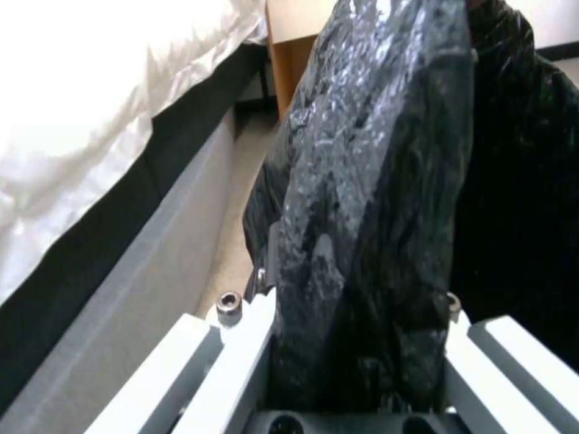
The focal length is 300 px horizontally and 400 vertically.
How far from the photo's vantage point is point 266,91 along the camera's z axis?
1425 mm

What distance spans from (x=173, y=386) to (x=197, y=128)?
70.7cm

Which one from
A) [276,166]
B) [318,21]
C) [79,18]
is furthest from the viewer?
[318,21]

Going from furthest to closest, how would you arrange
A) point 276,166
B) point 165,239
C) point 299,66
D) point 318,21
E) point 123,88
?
point 299,66
point 318,21
point 165,239
point 123,88
point 276,166

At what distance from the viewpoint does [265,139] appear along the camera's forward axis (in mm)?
1209

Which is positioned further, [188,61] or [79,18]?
[188,61]

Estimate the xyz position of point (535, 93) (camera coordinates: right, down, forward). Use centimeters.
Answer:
(14.2, -5.3, 17.0)

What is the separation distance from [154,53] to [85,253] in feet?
0.786

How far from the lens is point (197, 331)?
0.080 m

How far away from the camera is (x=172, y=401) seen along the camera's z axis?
6.5 centimetres

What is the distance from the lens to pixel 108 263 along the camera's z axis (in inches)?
17.11

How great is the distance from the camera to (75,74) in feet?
1.040

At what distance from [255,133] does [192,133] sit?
59.9 cm

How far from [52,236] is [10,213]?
54mm

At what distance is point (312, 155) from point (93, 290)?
1.466ft

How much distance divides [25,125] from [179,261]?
32.9 cm

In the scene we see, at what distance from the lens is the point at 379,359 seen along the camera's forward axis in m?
0.067

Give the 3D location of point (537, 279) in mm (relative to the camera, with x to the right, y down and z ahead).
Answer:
(164, 31, 195)

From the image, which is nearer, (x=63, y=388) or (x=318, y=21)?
(x=63, y=388)

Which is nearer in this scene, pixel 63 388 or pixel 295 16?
pixel 63 388

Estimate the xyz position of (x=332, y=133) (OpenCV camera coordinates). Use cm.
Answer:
(0.9, -1.4, 6.6)

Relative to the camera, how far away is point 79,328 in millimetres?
375

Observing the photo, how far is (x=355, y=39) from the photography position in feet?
0.238
